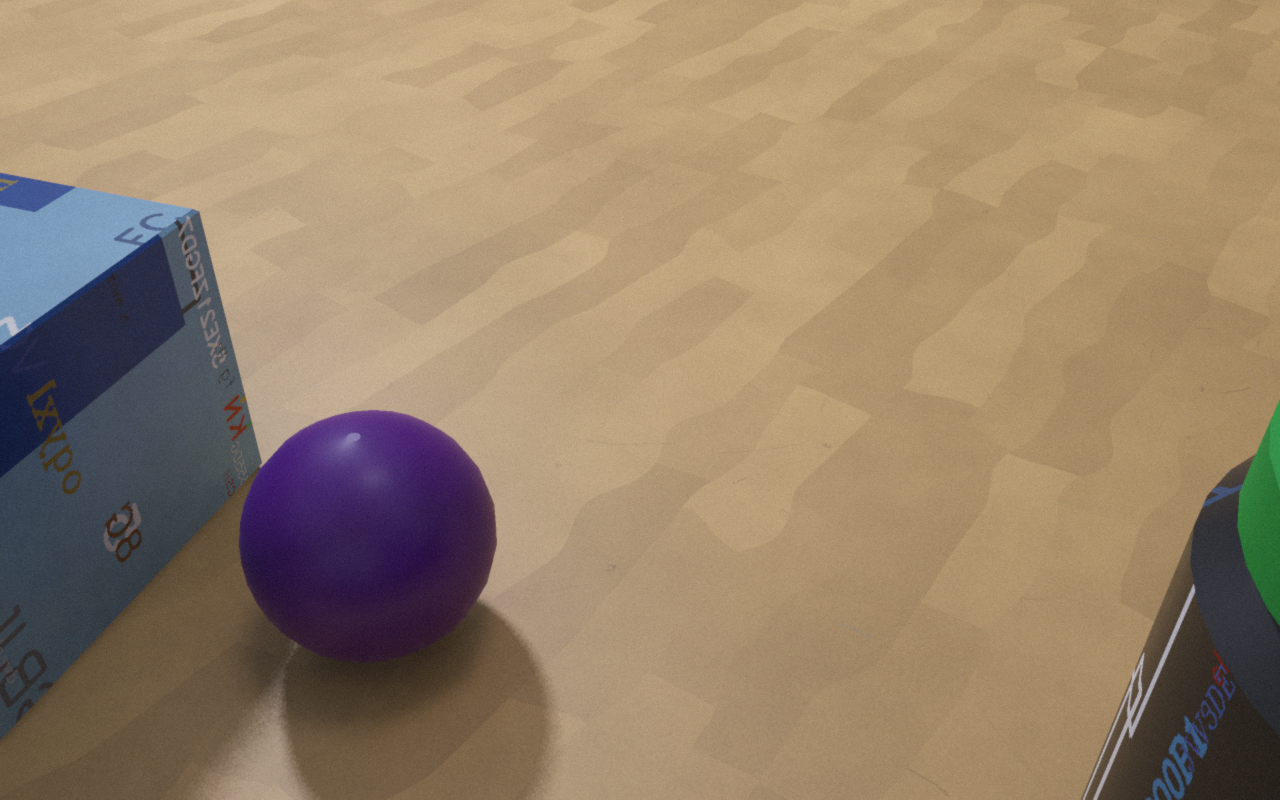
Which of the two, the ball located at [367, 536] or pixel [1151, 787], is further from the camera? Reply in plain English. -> Measured from the camera, the farther of the ball located at [367, 536] and pixel [1151, 787] is the ball located at [367, 536].
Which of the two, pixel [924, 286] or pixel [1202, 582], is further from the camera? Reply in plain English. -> Measured from the camera, the farther of pixel [924, 286] and pixel [1202, 582] is pixel [924, 286].
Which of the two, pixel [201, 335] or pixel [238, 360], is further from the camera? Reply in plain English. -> Measured from the camera, the farther of pixel [201, 335] and pixel [238, 360] is pixel [238, 360].
